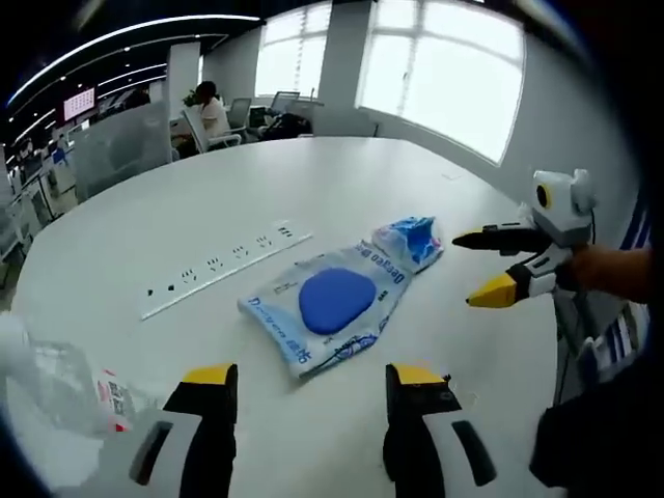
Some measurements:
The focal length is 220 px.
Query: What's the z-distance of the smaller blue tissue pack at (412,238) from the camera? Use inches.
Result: It's roughly 13.9 inches from the lens.
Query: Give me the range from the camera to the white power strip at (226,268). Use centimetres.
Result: 30.0 centimetres, roughly.
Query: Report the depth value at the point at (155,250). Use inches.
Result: The point at (155,250) sits about 11.9 inches away.
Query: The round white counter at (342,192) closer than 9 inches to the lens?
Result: no
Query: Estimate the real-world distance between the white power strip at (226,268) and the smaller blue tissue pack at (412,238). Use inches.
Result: The distance is about 11.9 inches.
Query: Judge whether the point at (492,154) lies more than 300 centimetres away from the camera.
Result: no
